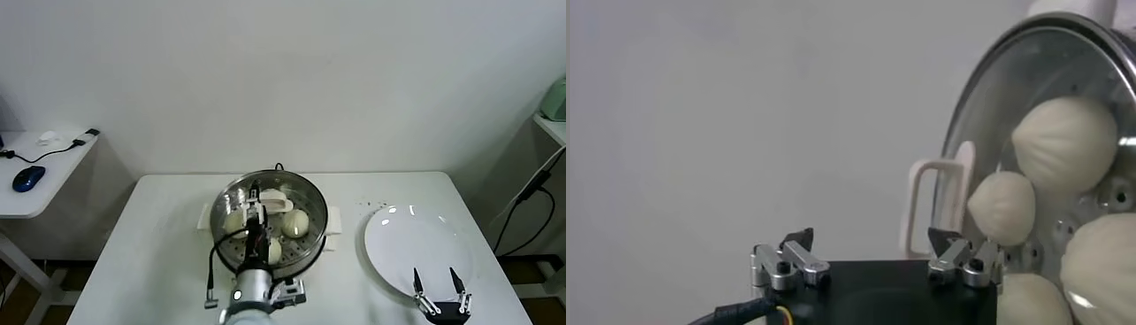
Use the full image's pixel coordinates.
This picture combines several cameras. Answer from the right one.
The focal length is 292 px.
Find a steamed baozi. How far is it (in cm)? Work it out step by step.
Position in the image: (1065, 143)
Opposite edges: (1038, 105), (1097, 183)
Size in pixels = √((1097 − 1038)² + (183 − 105)²) = 98 px
Real size ≈ 7.1 cm
Depth = focal length × real size ÷ size in pixels = 292 × 7.1 ÷ 98 = 21.2 cm
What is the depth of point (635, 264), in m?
0.627
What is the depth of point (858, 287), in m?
0.149
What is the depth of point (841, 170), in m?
0.569
